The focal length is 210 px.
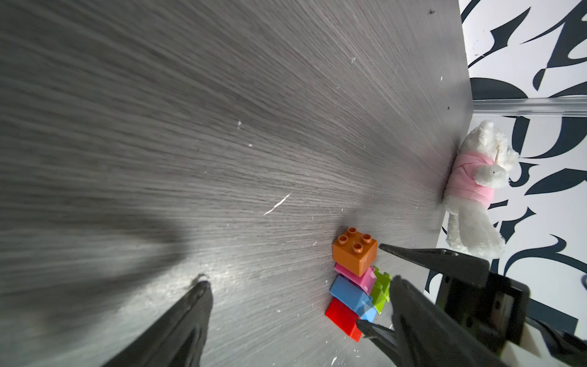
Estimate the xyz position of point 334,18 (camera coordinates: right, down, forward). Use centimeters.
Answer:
(2.6, -10.5, 14.4)

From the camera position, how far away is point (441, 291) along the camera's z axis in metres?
0.201

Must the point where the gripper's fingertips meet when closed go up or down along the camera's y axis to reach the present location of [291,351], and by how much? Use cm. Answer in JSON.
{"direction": "down", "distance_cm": 9.8}

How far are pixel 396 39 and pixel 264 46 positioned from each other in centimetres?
17.0

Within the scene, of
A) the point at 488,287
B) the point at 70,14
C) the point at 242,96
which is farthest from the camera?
the point at 488,287

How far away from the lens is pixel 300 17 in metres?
0.124

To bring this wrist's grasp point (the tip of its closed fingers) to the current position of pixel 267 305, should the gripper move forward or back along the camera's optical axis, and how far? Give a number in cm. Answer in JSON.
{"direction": "forward", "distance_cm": 5.9}

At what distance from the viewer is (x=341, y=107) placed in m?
0.168

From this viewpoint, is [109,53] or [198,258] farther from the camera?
[198,258]

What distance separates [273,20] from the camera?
0.112m

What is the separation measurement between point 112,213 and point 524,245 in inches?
33.20

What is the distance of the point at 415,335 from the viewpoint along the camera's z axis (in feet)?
0.264

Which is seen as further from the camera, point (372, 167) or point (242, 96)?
point (372, 167)

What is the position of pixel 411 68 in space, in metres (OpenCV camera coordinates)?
(0.141, -0.127, 0.253)

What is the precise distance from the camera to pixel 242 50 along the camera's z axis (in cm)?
10.4

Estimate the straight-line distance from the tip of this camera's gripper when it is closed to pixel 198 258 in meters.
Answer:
0.056

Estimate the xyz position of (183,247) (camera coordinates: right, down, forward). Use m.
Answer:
(-0.057, 0.033, 0.103)

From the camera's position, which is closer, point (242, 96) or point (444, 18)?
point (242, 96)

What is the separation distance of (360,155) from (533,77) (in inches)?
23.53

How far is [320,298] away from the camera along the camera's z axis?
8.09 inches

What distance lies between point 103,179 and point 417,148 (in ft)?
1.187

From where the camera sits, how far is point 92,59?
7.0 centimetres

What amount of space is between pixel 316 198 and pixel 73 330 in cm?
14.1

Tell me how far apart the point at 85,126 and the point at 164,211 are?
0.041 metres

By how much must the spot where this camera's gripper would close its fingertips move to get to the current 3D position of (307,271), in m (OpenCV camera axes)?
(0.009, 0.027, 0.085)

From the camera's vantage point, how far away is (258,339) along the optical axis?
0.506 feet

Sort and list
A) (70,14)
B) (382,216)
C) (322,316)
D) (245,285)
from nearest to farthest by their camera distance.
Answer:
(70,14)
(245,285)
(322,316)
(382,216)
